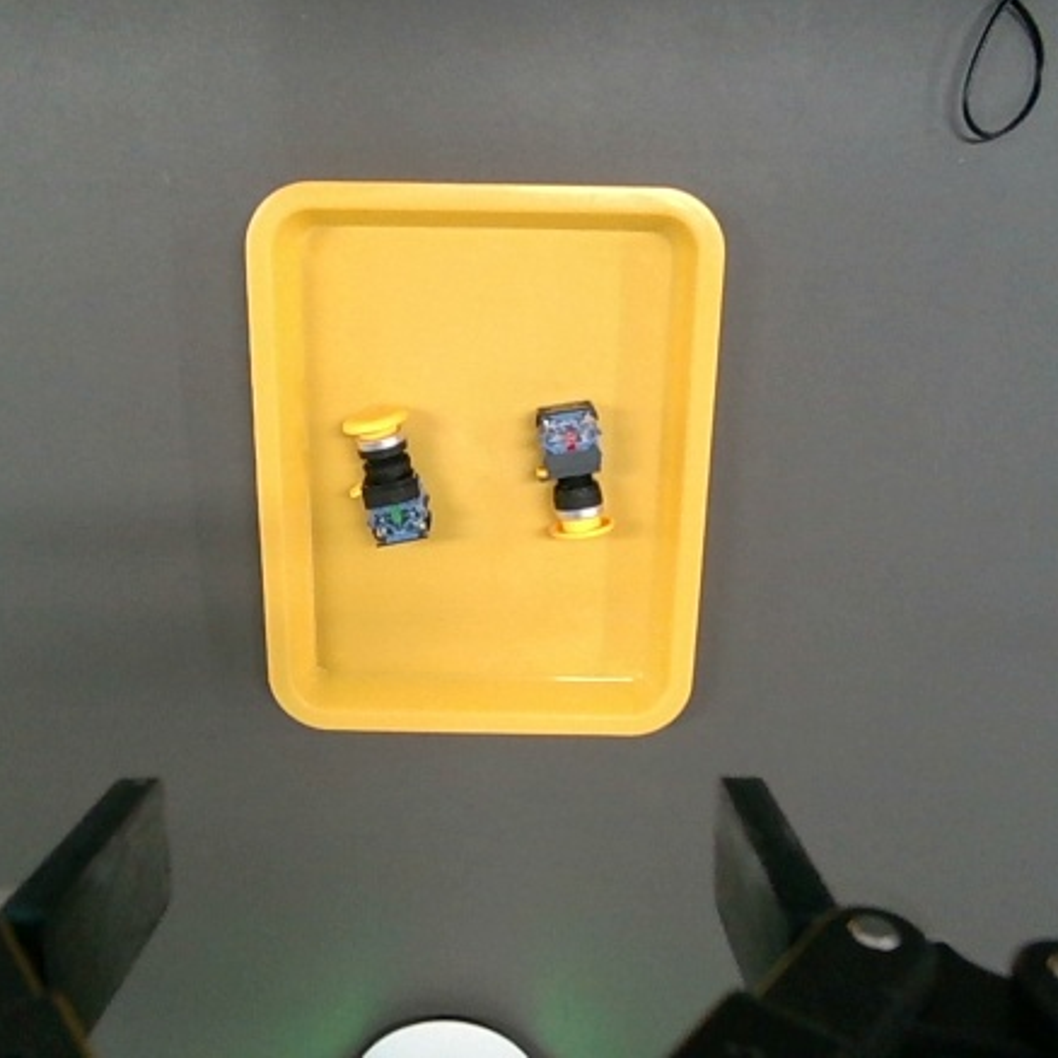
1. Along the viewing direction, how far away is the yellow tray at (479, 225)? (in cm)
Around 53.7 centimeters.
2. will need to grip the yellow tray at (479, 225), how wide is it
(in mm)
The yellow tray at (479, 225): about 268 millimeters.
